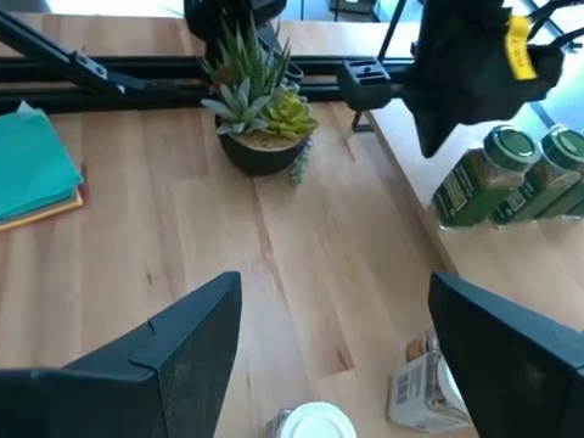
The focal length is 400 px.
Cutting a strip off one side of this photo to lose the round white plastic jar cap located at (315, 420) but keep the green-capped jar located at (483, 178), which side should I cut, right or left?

left

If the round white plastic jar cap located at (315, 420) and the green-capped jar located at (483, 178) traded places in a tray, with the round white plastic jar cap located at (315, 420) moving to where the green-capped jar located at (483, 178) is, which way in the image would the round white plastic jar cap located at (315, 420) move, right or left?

right

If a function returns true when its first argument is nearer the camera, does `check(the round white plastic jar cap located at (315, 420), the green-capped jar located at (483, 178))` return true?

yes

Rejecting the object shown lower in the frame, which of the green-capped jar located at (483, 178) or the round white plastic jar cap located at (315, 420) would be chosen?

the green-capped jar

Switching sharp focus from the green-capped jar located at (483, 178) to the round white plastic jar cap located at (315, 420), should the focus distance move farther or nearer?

nearer

